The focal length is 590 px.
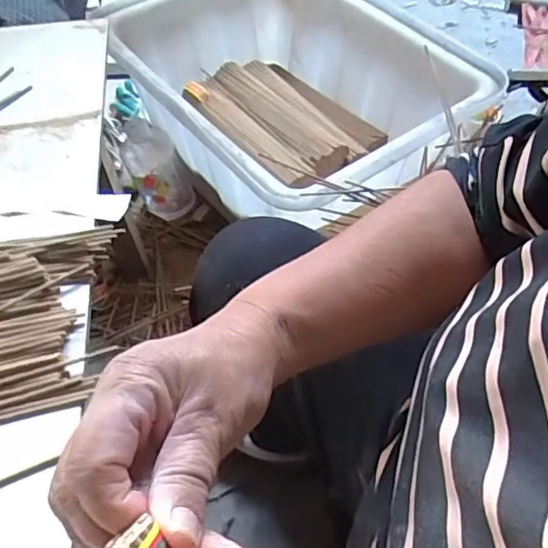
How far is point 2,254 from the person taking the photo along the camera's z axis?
49.9 cm

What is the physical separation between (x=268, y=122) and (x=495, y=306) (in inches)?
30.54

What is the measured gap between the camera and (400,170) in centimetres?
88.5

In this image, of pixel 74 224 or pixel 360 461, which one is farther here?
pixel 74 224

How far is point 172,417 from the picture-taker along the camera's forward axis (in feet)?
0.761

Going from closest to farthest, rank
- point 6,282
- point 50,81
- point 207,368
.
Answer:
point 207,368
point 6,282
point 50,81

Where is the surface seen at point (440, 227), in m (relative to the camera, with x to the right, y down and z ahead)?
(0.092, -0.026, 0.323)

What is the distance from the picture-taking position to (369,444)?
462mm

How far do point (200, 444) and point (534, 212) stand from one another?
19.2 centimetres

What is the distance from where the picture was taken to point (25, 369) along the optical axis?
0.444 meters

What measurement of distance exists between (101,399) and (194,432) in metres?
0.037

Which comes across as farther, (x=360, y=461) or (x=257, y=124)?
(x=257, y=124)

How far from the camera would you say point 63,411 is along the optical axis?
432 millimetres

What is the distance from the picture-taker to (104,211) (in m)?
0.545

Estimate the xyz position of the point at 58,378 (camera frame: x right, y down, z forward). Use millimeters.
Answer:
(-160, 76, 441)

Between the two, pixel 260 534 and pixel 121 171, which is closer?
pixel 260 534

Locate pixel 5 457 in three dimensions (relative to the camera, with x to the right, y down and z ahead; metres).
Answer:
(-0.185, 0.126, 0.416)

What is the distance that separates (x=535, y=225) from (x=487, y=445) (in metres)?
0.122

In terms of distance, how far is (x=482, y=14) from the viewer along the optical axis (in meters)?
1.446

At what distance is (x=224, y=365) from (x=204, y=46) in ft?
3.120

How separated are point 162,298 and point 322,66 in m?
0.531

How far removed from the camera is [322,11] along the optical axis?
3.453 ft

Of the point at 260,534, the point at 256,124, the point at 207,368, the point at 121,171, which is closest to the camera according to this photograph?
the point at 207,368
